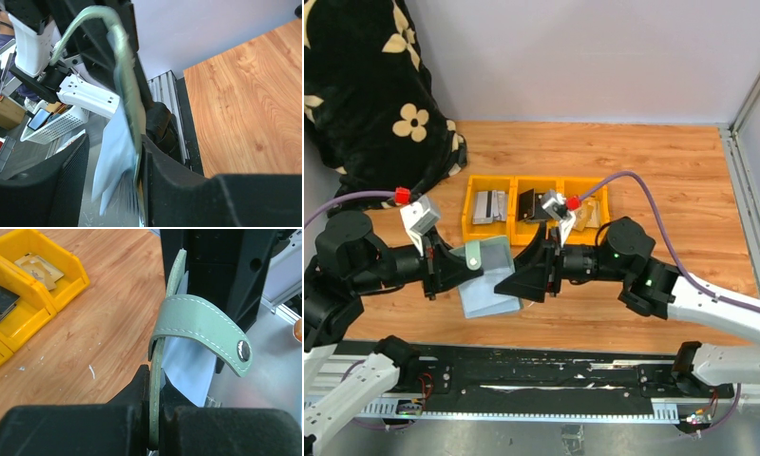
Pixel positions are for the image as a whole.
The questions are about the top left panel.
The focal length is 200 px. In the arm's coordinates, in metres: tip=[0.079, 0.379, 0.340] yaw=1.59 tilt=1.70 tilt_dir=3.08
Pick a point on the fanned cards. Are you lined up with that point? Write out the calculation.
Fanned cards: at (115, 151)
Spot straight below the gripper: (113, 138)
Error right in the image ~ 0.002 m
Error up in the image ~ -0.012 m
Image right, in the arm's axes = (cos(yaw), sin(yaw)) = (cos(1.59), sin(1.59)) = (-0.019, 1.000)
Image up, in the arm's axes = (-sin(yaw), cos(yaw)) = (-1.000, -0.019)
Move = error right * image right + error up * image up = 0.002 * (-0.019, 1.000) + (-0.012) * (-1.000, -0.019) = (0.012, 0.002) m
Target = tip + move = (0.079, 0.379) + (0.012, 0.002) = (0.091, 0.381) m
Distance to move = sqrt(0.012**2 + 0.002**2) = 0.012 m
Lined up (within 0.02 m)? 0.012 < 0.02, so yes
